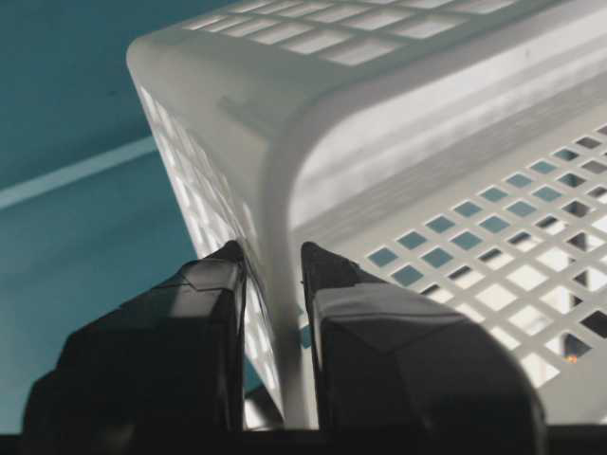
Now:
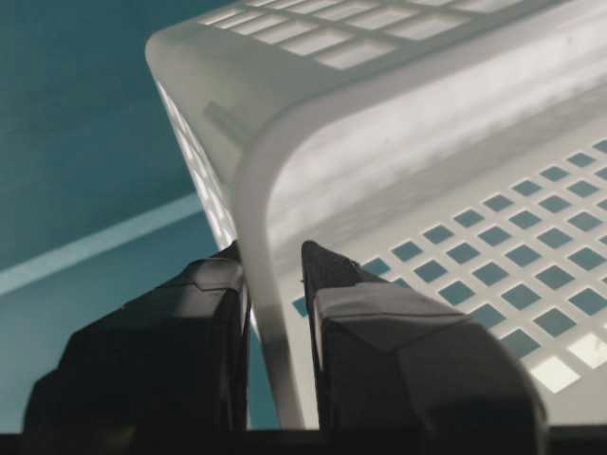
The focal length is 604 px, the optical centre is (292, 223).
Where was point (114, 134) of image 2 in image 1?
[15, 114]
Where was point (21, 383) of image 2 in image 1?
out of view
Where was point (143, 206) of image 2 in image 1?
[40, 170]
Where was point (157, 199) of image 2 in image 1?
[51, 165]
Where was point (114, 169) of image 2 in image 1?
[15, 141]
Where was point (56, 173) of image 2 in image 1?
out of view
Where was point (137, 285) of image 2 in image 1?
[36, 233]
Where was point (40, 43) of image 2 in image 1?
out of view
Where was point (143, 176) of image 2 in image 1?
[39, 147]
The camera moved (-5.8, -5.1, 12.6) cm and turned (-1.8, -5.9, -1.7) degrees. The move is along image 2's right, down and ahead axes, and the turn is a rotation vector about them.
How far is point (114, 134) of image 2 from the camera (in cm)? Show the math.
In image 1: (15, 114)
Lens distortion: small
Without the rotation = (15, 114) rotated by (1.8, 5.9, 1.7) degrees = (89, 92)
Shift in y = 92 − 134 = -42 px
Pixels from centre = 92 − 223 = -131 px
Depth = (focal length × move down − pixels from centre × move ahead) / shift = (604 × (-5.1) − (-131) × 12.6) / (-42) = (-3080.4 − (-1650.6)) / (-42) = -1429.8 / (-42) = 34.0 cm
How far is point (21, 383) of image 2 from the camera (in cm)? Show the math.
In image 1: out of view, so can't triangulate
Estimated depth ≈ 35.7 cm
